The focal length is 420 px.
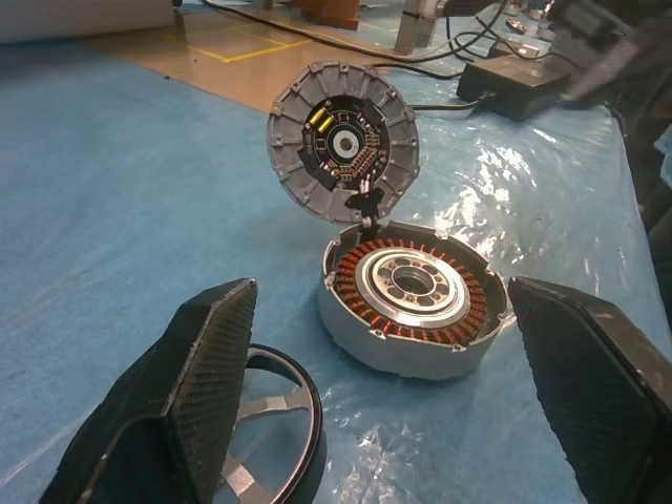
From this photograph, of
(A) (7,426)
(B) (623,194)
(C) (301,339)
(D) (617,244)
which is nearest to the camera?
(A) (7,426)

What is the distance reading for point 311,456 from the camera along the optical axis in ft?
0.41

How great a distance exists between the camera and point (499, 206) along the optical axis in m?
0.35

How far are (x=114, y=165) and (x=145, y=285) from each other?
13.6 centimetres

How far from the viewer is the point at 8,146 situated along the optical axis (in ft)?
0.98

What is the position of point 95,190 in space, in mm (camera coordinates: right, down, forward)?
(-164, -44, 275)

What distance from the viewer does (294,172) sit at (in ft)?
0.74

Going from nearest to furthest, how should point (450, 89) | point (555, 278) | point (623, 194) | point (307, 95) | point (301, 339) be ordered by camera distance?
point (301, 339), point (307, 95), point (555, 278), point (623, 194), point (450, 89)

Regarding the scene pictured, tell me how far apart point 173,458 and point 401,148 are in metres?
0.22

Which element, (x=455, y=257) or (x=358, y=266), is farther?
(x=455, y=257)

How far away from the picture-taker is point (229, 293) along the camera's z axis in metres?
0.09

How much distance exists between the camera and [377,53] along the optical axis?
2.349 ft

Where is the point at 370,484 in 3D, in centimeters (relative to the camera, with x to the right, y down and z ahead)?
(1.3, 8.7, 15.5)

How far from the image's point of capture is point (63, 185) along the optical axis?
27.4 cm

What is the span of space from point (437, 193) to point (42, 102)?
0.36 m

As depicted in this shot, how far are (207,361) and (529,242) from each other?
29.9cm

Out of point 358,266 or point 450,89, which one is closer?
point 358,266

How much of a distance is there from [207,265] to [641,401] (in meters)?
0.21

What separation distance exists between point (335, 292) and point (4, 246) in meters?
0.18

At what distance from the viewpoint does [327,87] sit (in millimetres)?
232

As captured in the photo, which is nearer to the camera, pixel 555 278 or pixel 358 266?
pixel 358 266

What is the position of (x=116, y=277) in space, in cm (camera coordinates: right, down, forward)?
(-11.8, 1.2, 21.8)

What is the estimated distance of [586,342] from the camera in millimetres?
74
